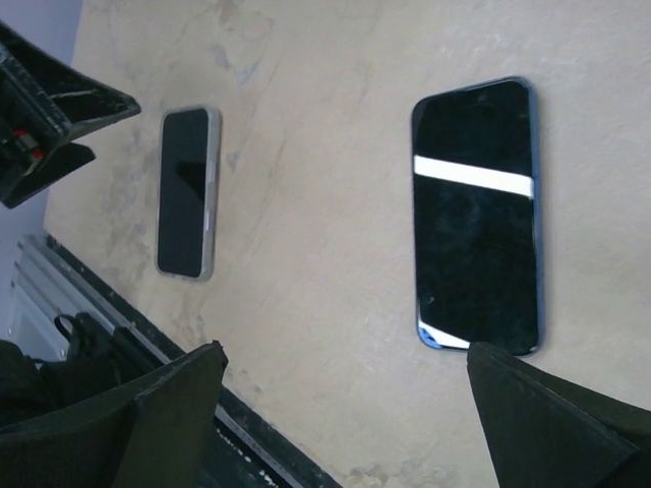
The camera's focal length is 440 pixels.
Question: What's the 3D distance the point at column 619, row 73 to the point at column 251, row 225?
Answer: 26.2 cm.

Question: how far the point at column 534, row 43 from the point at column 240, row 78
Answer: 23.2 cm.

Question: Taking depth into account, what's the distance between the point at column 584, row 272 and the point at column 272, row 453?
Answer: 25.7 cm.

Question: For this photo, is the point at column 240, row 78 or the point at column 619, row 73 closer to the camera?
Answer: The point at column 619, row 73.

Question: Out of the point at column 251, row 225 and the point at column 534, row 43, which one is the farther away?
Answer: The point at column 251, row 225.

Question: Estimate the distance from the camera to the point at column 272, row 453.
Answer: 33.8 cm.

Question: How far into the scene is the point at column 544, row 350, counting from the camera?
Answer: 22.1 cm.

